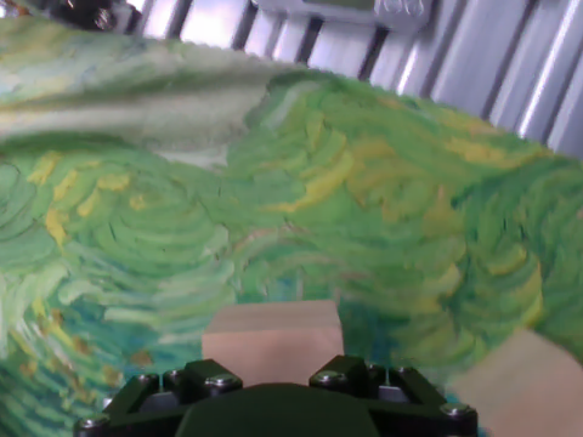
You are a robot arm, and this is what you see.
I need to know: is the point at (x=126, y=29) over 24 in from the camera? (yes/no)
no
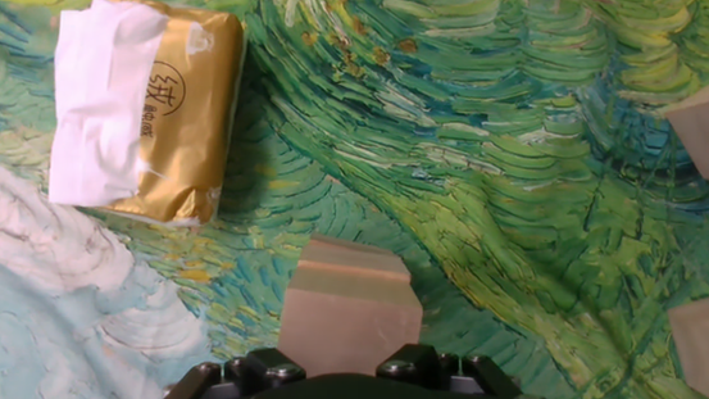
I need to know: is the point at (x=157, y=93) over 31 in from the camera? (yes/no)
no
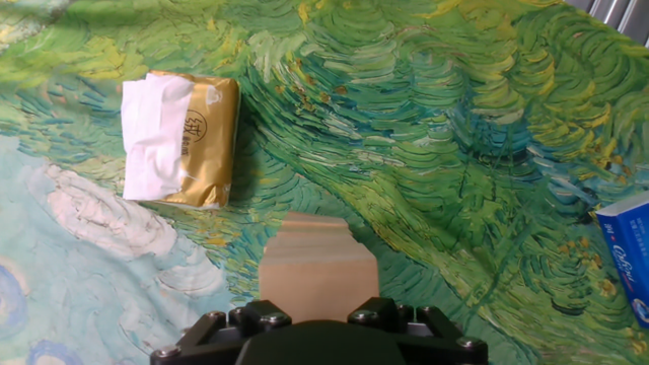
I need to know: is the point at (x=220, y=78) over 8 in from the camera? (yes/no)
yes
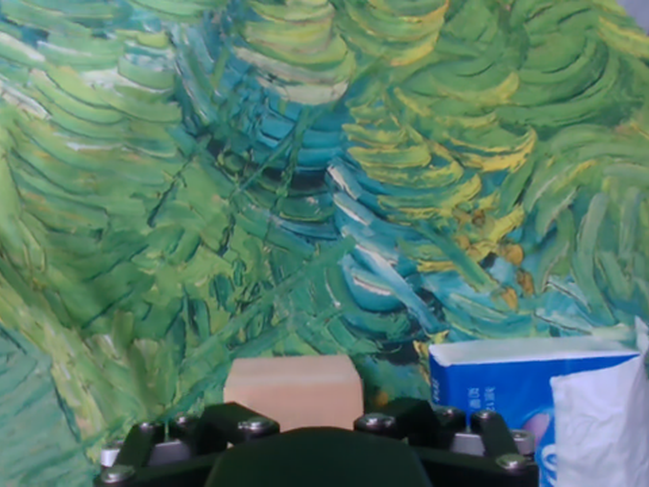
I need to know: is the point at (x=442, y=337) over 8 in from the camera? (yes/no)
yes
